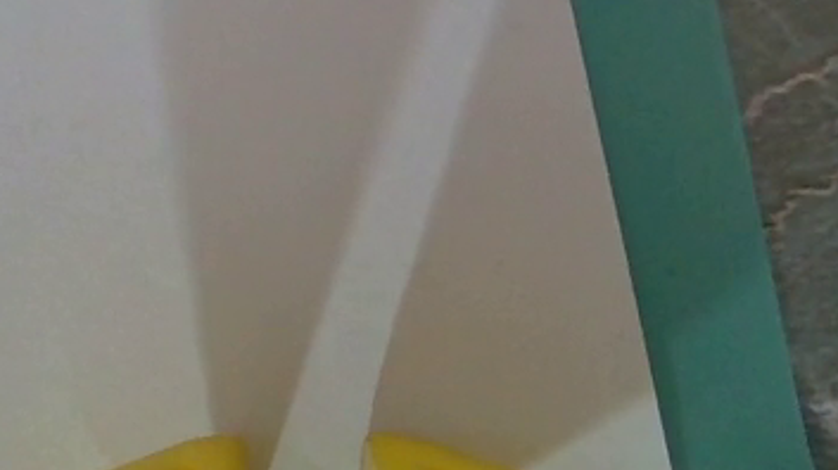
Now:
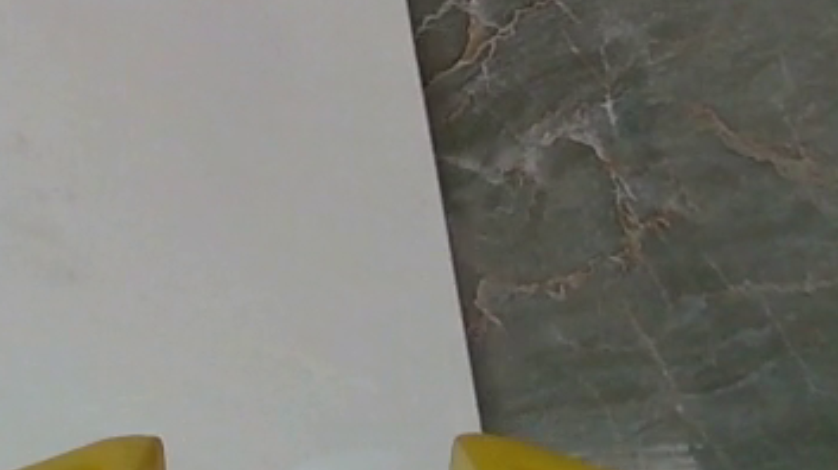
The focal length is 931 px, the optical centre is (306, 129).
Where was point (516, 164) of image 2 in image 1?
out of view
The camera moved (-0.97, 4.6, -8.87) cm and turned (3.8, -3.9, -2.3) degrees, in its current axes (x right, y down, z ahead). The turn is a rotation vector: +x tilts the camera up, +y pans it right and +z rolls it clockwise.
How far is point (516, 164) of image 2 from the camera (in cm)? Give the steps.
Same point in image 1: out of view, so can't triangulate
Depth ~ 17.7 cm
